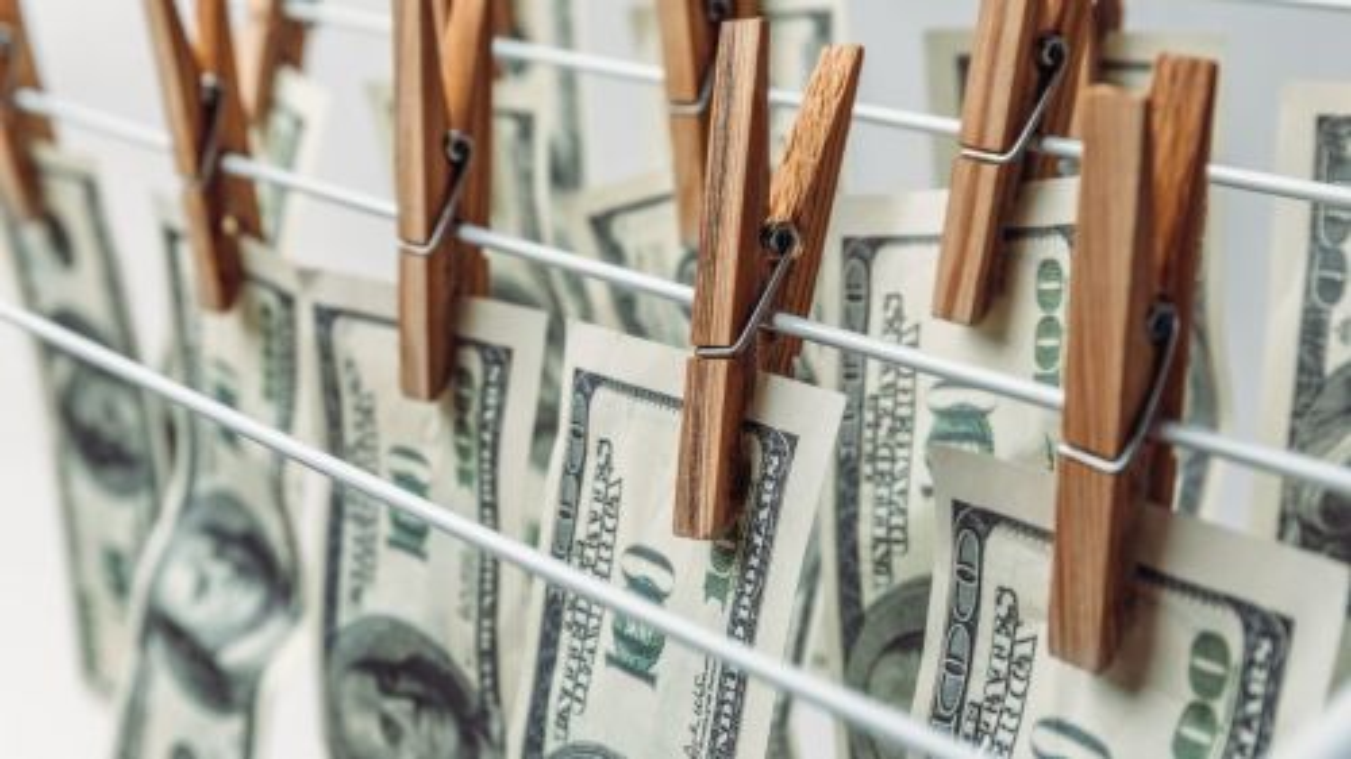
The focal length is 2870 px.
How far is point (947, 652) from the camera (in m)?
0.397
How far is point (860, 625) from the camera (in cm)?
46.1
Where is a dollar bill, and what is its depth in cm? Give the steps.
Pixel: (925, 406)
Opposite edges: (855, 752), (1028, 185)
Size in the image = sqrt((1028 - 855)^2 + (752 - 185)^2) = 593 px
Actual size ≈ 9.2 cm
Distance from the camera = focal length * actual size / size in the image = 2870 * 9.2 / 593 = 44.5 cm
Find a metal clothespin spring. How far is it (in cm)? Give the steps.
Pixel: (1155, 395)
Opposite edges: (1101, 471), (1176, 309)
Size in the image = sqrt((1176 - 1101)^2 + (471 - 309)^2) = 179 px
Actual size ≈ 2.2 cm
Distance from the camera = focal length * actual size / size in the image = 2870 * 2.2 / 179 = 35.3 cm
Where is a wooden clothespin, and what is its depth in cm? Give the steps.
Pixel: (1122, 336)
Opposite edges: (1079, 665), (1165, 60)
Size in the image = sqrt((1165 - 1079)^2 + (665 - 60)^2) = 611 px
Actual size ≈ 7.6 cm
Distance from the camera = focal length * actual size / size in the image = 2870 * 7.6 / 611 = 35.7 cm
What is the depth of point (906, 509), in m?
0.454
